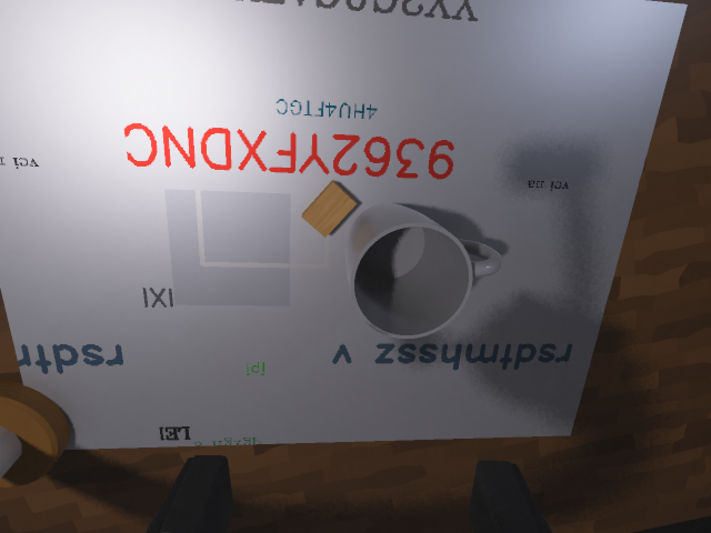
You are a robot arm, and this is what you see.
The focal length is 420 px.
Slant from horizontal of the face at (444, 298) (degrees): 89
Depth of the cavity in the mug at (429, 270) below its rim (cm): 8.3
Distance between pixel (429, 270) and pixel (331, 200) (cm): 8.7
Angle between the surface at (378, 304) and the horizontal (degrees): 87
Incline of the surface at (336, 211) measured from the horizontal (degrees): 0
